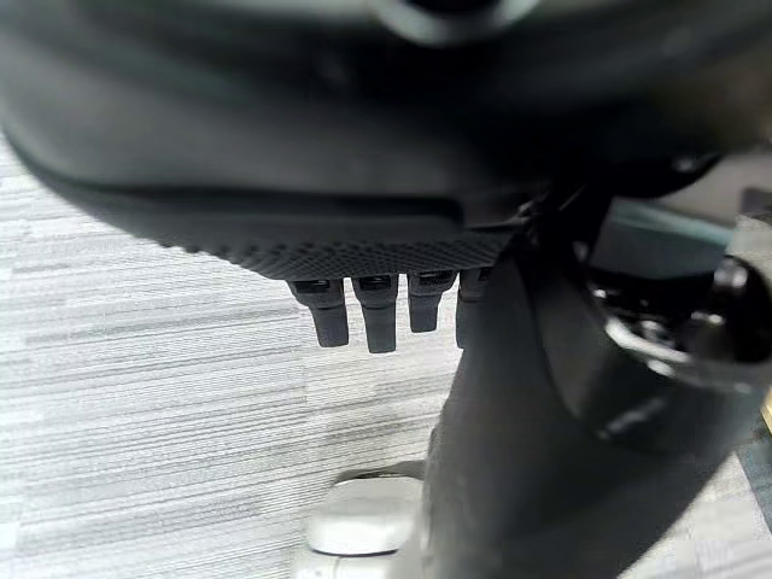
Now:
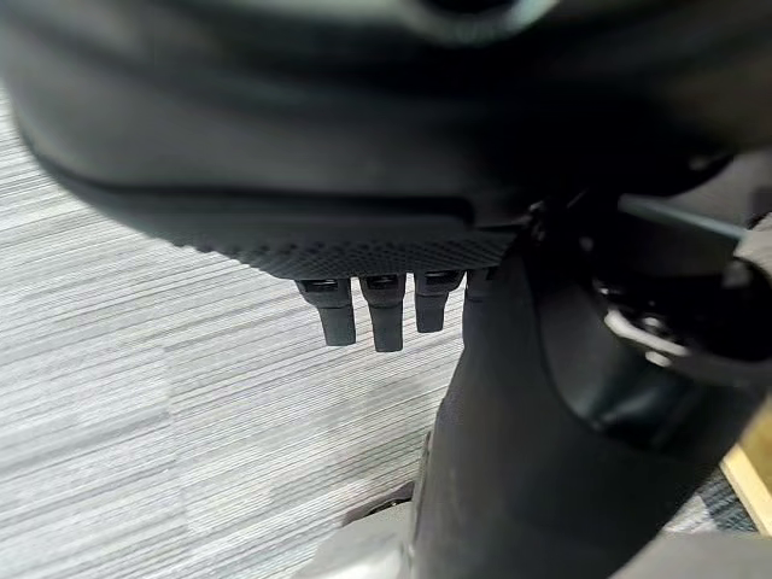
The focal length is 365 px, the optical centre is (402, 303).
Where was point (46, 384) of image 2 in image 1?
[197, 263]
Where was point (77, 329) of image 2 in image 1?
hidden
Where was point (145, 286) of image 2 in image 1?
hidden
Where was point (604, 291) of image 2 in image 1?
on the gripper
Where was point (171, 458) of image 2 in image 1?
[293, 345]
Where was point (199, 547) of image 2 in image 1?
[306, 422]
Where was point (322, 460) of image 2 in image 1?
[416, 373]
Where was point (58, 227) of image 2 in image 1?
hidden
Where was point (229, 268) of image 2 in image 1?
hidden
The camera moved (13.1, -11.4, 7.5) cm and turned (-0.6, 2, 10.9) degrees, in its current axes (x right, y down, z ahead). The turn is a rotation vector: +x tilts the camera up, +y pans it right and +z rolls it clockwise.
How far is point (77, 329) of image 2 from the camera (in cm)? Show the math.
In image 1: hidden, so can't triangulate
Depth by eye ≈ 51.0 cm
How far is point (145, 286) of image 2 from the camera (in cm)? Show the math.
In image 1: hidden, so can't triangulate
Depth by eye ≈ 53.1 cm
